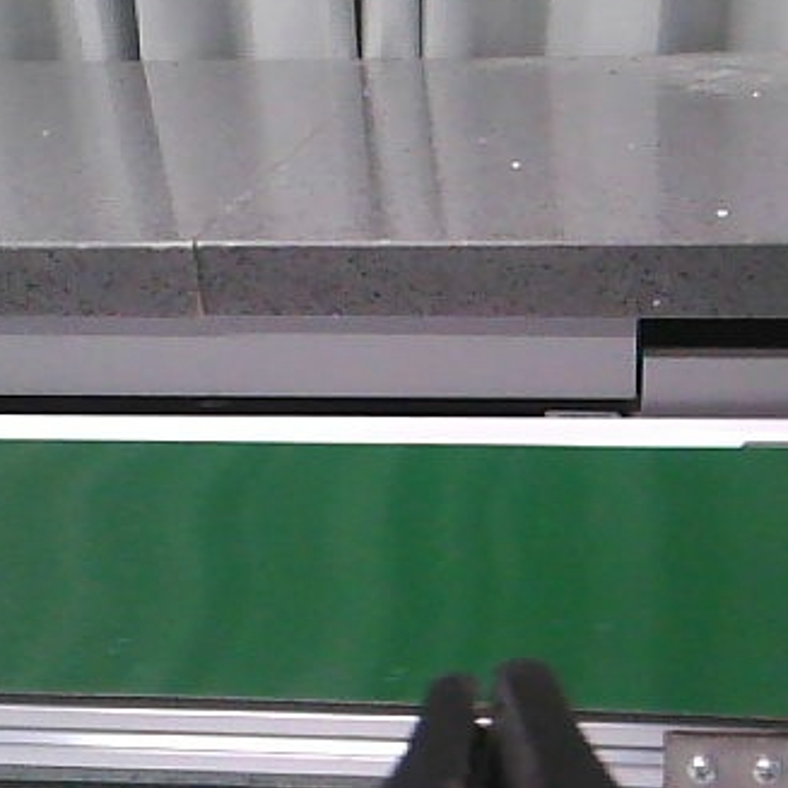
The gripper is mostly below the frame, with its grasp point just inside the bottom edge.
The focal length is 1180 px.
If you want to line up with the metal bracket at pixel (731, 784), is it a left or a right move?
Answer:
right
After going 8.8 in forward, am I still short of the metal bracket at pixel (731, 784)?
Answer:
no
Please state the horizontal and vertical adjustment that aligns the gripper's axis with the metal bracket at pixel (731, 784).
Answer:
2.3 in to the right / 4.4 in down
